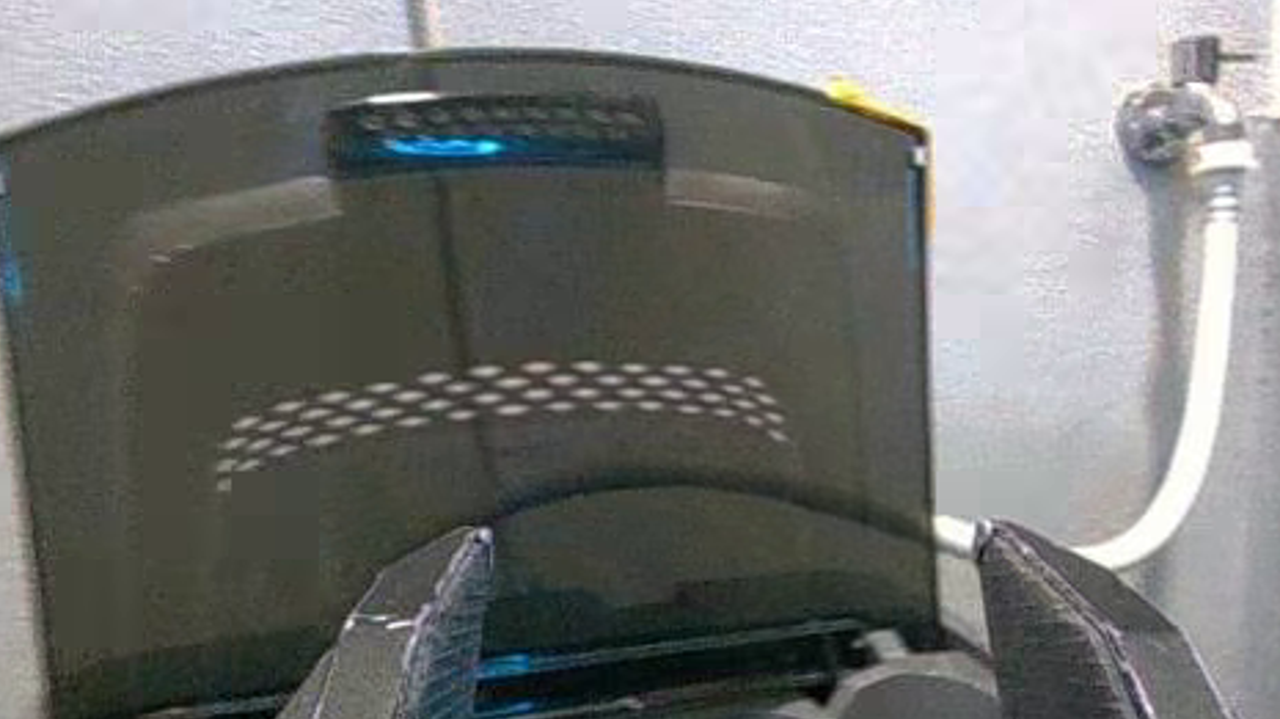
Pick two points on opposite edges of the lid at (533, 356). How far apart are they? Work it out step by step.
Real span ≈ 42.1 cm
Edge pixels: (20, 415), (923, 313)
Apparent span = √((923 − 20)² + (415 − 313)²) = 909 px
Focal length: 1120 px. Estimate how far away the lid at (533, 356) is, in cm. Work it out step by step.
Depth = focal length × real span ÷ apparent span = 1120 × 42.1 ÷ 909 = 51.9 cm
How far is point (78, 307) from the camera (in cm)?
46.3
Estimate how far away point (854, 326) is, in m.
0.554
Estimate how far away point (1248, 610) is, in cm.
80.4
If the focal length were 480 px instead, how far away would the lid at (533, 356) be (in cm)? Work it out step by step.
Depth = focal length × real span ÷ apparent span = 480 × 42.1 ÷ 909 = 22.2 cm
